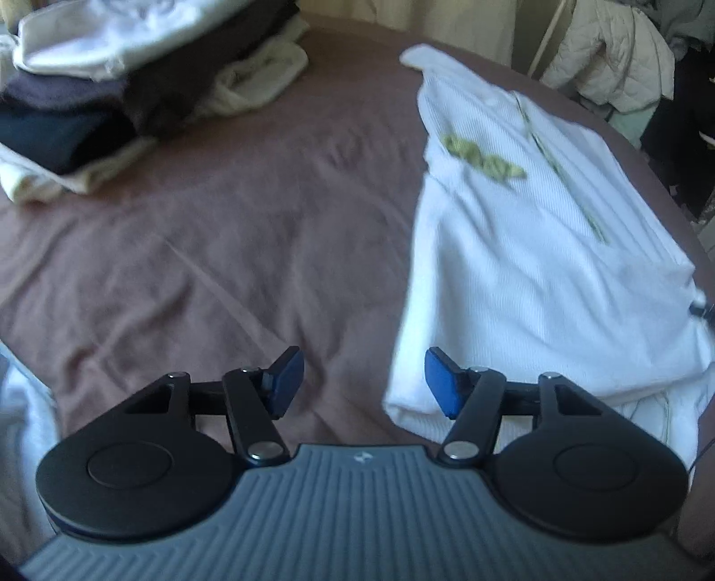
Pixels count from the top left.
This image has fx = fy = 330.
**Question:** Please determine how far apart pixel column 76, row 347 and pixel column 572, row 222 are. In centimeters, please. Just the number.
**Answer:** 43.7

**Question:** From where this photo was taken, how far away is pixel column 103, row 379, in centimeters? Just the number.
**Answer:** 15.4

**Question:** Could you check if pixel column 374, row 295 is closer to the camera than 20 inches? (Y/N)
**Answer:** Y

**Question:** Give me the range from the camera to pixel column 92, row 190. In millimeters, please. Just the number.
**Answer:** 213

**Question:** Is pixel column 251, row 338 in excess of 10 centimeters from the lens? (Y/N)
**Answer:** Y

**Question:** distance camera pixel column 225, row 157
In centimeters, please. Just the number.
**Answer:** 26.4

